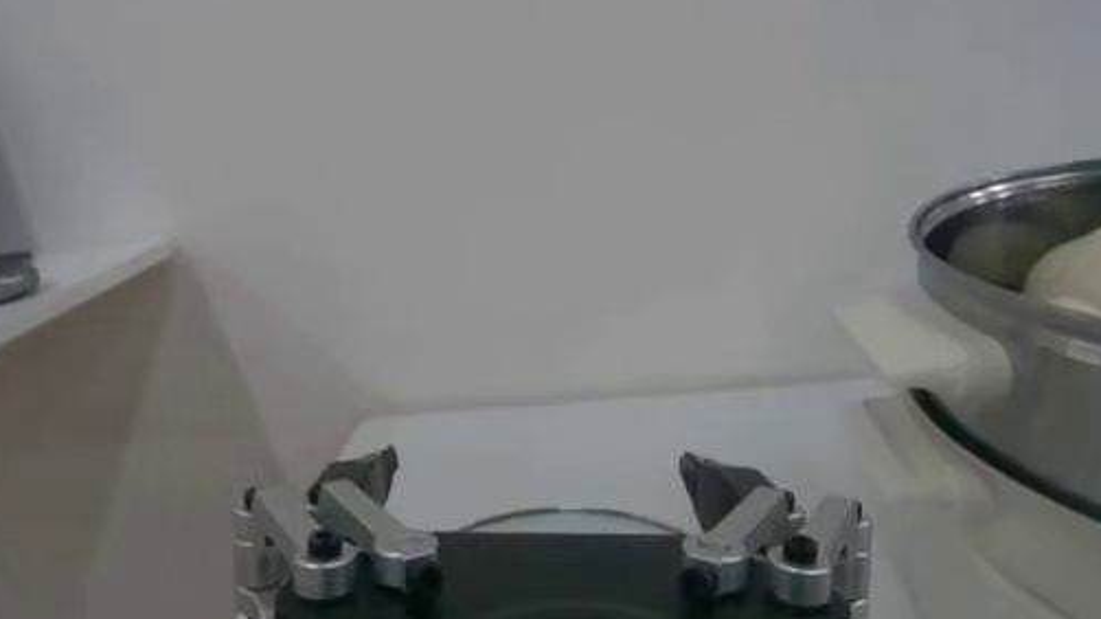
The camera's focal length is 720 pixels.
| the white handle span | 0.074 metres |
